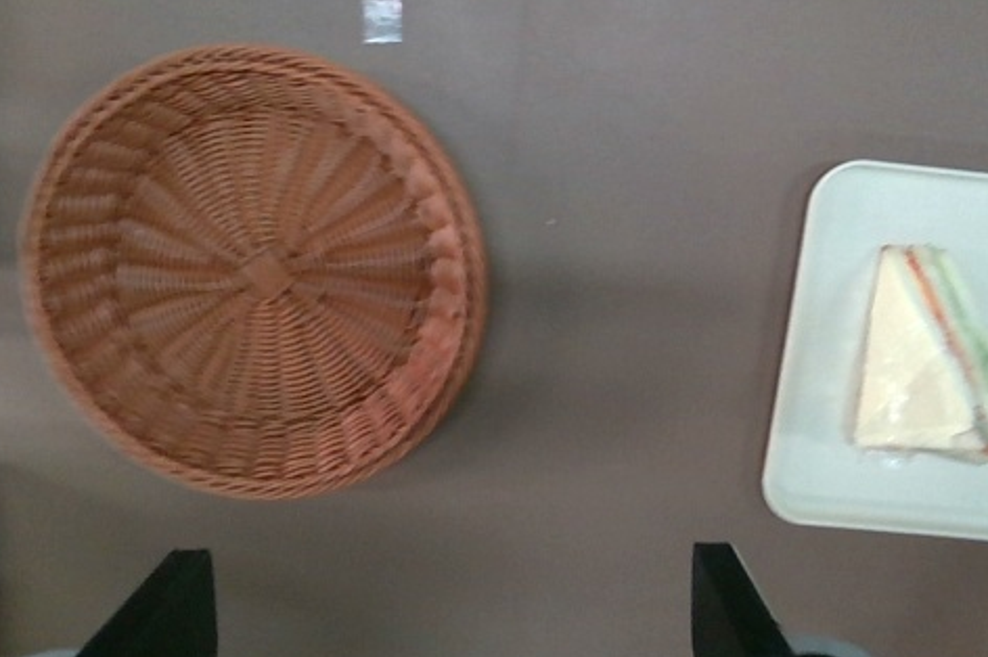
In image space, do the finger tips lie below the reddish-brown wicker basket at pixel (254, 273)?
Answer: Yes.
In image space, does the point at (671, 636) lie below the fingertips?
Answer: Yes.
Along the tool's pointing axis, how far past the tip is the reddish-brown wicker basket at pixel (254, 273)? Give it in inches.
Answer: Roughly 15in.
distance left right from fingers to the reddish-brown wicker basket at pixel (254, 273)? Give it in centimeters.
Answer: 16cm to the left, approximately.
